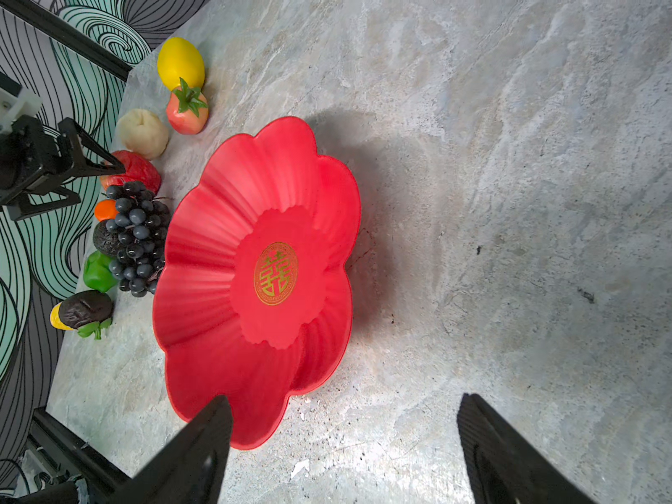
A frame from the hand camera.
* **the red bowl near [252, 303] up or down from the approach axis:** down
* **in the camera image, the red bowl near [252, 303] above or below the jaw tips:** above
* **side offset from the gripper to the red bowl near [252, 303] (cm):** left: 9
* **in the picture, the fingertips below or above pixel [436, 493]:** above
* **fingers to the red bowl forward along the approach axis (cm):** 17
